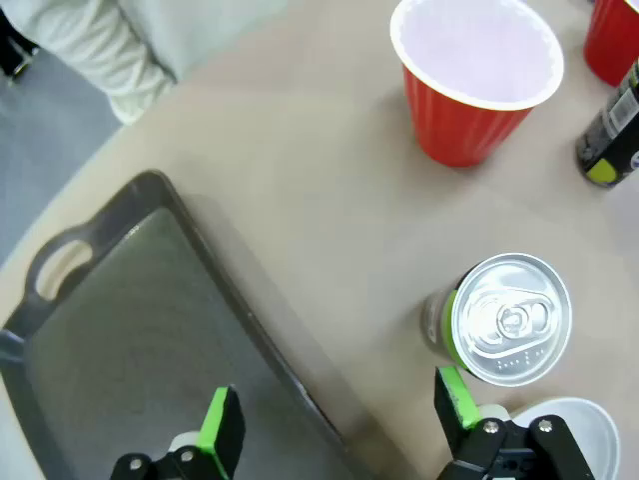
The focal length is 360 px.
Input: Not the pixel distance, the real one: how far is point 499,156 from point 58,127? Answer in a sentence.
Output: It's about 204.1 cm.
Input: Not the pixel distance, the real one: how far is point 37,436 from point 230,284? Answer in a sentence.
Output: It's about 28.4 cm.
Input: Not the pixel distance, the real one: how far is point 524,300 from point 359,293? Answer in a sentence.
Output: It's about 13.4 cm.
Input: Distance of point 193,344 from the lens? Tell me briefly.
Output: Maybe 25.3 cm.
